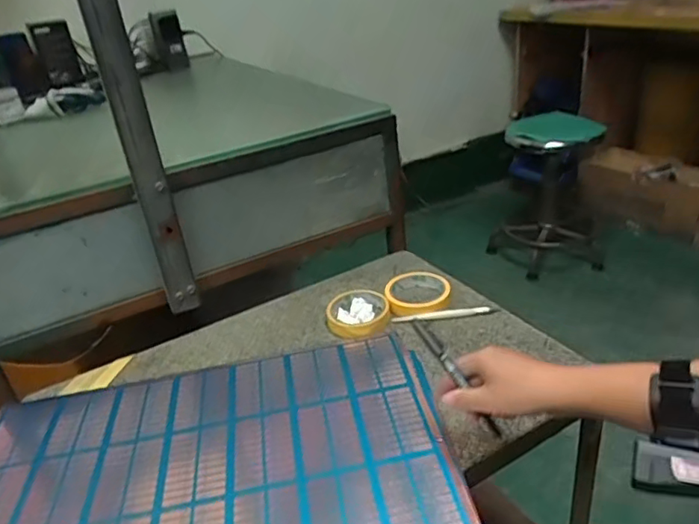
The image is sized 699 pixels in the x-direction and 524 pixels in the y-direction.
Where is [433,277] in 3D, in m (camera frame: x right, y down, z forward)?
(0.126, 0.023, 0.843)

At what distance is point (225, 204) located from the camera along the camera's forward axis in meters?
0.803

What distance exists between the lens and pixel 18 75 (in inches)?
52.06

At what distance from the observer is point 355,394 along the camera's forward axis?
655 millimetres

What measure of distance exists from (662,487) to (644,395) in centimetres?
6.6

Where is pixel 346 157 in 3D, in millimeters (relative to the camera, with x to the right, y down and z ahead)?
(-4, -157, 843)

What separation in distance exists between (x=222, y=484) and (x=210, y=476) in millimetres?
19

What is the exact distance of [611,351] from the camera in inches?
59.50

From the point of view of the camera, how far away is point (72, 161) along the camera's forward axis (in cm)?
107.5

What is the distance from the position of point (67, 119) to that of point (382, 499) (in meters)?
0.879

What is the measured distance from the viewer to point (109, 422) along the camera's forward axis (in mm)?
654

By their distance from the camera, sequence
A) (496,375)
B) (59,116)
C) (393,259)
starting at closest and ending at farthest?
(496,375) < (393,259) < (59,116)

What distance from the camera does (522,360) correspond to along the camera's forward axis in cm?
50.4

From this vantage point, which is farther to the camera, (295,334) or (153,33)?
(153,33)

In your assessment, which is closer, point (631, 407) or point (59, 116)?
point (631, 407)

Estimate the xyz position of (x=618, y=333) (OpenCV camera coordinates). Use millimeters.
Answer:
(738, 196, 1543)

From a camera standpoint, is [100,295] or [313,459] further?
[100,295]

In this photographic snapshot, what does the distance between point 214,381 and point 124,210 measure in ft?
0.784

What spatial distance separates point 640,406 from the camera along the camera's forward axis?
0.440 meters

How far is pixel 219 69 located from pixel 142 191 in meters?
0.850

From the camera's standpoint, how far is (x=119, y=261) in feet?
2.397

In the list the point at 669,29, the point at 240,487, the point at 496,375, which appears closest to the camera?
the point at 496,375

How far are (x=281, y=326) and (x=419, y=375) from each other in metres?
0.218
